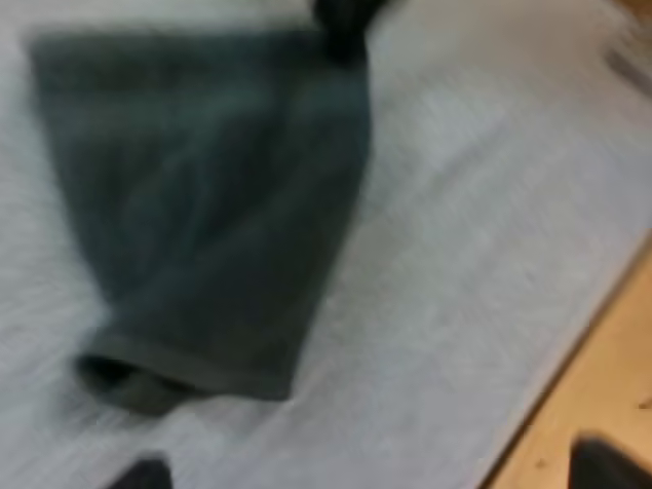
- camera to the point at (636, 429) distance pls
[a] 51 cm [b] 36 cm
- [b]
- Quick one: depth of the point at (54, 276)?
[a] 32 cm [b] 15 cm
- [a]
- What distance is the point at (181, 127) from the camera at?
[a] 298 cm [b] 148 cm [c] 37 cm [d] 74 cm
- [c]
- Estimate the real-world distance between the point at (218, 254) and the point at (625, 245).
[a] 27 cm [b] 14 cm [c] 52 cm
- [a]
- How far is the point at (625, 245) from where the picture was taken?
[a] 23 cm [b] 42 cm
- [b]
